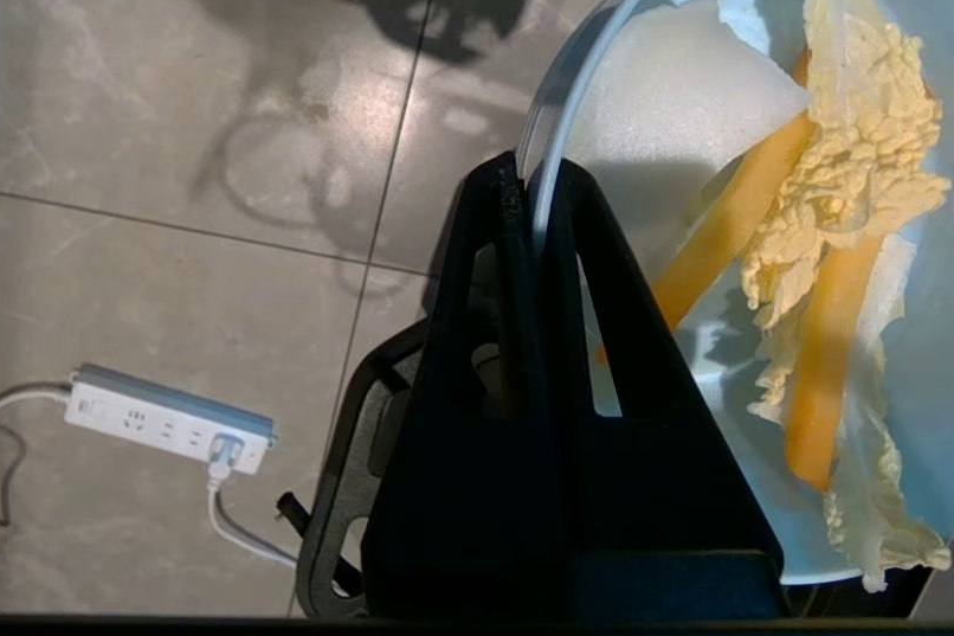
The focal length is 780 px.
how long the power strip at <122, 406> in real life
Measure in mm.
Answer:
about 218 millimetres
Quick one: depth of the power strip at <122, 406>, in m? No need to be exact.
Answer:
about 0.82 metres
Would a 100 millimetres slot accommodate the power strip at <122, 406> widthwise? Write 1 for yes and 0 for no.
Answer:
1
